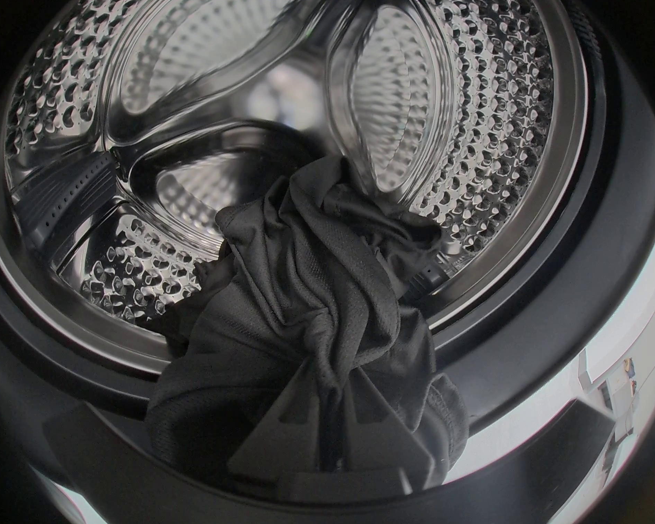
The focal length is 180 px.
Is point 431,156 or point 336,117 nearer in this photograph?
point 336,117

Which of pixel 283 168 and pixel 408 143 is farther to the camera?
pixel 408 143

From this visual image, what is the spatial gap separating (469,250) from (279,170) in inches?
10.53

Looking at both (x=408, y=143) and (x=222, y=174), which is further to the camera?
(x=408, y=143)

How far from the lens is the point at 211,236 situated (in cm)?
25.7

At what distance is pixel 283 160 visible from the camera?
0.653 feet

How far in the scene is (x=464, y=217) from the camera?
20.7cm

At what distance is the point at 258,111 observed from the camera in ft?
0.466

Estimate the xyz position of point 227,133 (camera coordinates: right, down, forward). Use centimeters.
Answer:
(-10.8, -13.9, 15.2)

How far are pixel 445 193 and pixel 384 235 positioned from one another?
0.717ft

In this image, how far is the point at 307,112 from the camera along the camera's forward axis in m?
0.154

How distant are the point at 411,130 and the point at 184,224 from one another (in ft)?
1.271

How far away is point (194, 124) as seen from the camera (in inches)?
5.28

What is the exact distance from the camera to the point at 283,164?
20.3cm

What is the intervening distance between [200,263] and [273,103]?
0.766 ft

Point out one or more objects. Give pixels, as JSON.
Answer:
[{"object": "black garment", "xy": [305, 294]}]

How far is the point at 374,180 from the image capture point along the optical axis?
268 millimetres

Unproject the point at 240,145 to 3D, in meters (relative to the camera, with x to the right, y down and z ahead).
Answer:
(-0.099, -0.132, 0.168)
